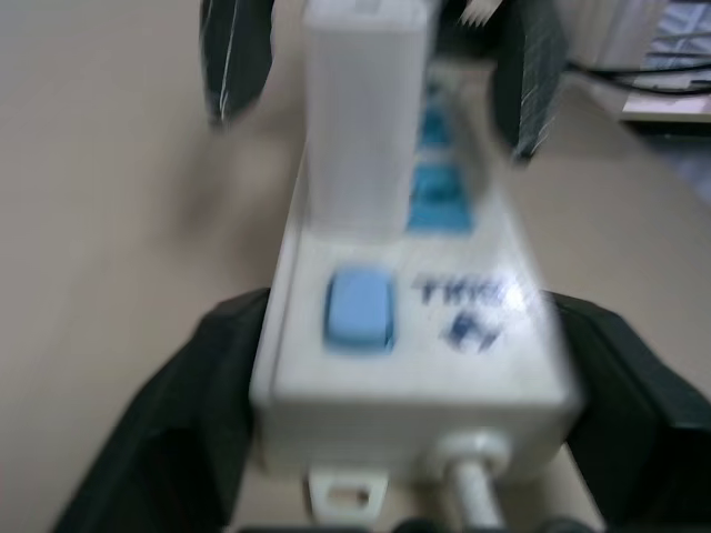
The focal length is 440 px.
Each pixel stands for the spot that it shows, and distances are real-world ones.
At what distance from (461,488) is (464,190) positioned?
0.07 m

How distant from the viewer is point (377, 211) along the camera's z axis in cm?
10.0

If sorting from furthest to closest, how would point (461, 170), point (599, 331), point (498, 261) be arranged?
point (461, 170)
point (498, 261)
point (599, 331)

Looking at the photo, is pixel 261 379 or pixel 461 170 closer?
pixel 261 379

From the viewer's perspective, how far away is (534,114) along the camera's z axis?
0.09 metres

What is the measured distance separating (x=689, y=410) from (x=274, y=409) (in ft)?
0.20

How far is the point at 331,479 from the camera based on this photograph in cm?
9.2

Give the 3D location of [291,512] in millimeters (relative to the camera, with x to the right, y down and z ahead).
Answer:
(-13, 52, 92)

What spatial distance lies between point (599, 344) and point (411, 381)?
0.03 metres

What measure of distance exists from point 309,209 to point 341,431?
0.06 meters

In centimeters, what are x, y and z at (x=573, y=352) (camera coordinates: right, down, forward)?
(4.0, 1.6, 8.0)

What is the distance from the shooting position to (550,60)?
0.09 m

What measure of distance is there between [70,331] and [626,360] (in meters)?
0.13

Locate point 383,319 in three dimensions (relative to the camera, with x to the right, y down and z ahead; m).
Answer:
(0.005, 0.010, 0.083)

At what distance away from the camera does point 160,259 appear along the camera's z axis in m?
0.14

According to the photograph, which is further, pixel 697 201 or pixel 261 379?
pixel 697 201

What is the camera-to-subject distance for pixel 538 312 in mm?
88

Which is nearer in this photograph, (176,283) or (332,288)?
(332,288)

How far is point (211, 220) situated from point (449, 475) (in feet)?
0.37

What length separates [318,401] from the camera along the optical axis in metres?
0.07

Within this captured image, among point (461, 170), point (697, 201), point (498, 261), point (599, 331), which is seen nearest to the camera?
point (599, 331)

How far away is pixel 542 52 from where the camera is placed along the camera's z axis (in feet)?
0.31

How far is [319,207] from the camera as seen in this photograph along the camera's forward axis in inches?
3.99
